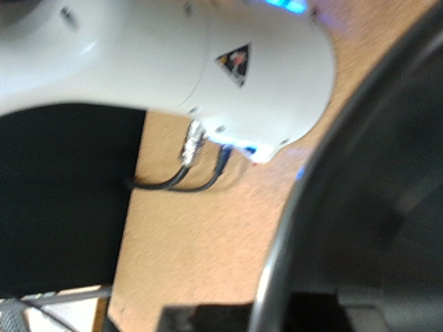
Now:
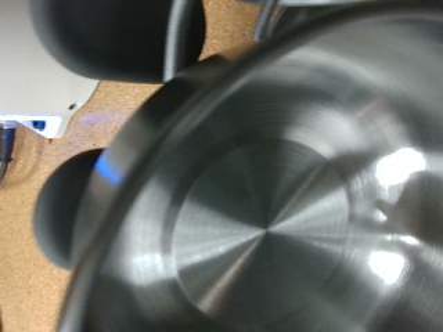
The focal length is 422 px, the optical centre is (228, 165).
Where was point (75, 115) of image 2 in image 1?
[284, 148]
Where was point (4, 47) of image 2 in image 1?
[260, 91]
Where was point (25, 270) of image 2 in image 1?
[205, 263]
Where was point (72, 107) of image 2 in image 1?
[285, 141]
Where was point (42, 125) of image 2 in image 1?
[252, 151]
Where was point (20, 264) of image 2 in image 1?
[201, 257]
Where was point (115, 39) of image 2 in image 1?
out of view
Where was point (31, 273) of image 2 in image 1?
[209, 267]
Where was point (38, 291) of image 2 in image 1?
[212, 284]
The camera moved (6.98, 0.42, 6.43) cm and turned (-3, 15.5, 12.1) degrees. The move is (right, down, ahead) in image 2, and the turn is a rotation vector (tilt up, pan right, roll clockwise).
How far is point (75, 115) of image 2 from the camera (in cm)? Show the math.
In image 1: (284, 148)
Lens distortion: small
Without the rotation = (284, 148) rotated by (3, -15.5, -12.1) degrees = (163, 126)
Disparity in x = 163 - 75 = 88 px
Pixels from centre = 163 - 228 = -65 px
Depth = (focal length · move right - pixels from centre · move ahead) / disparity = (422 · 6.98 - (-65) · 6.43) / 88 = (2945.56 - (-417.95)) / 88 = 3363.51 / 88 = 38.2 cm
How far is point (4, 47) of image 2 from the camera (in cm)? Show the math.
In image 1: (260, 91)
Lens distortion: small
Without the rotation = (260, 91) rotated by (3, -15.5, -12.1) degrees = (126, 73)
Disparity in x = 126 - 4 = 122 px
Pixels from centre = 126 - 228 = -102 px
Depth = (focal length · move right - pixels from centre · move ahead) / disparity = (422 · 6.98 - (-102) · 6.43) / 122 = (2945.56 - (-655.86)) / 122 = 3601.42 / 122 = 29.5 cm
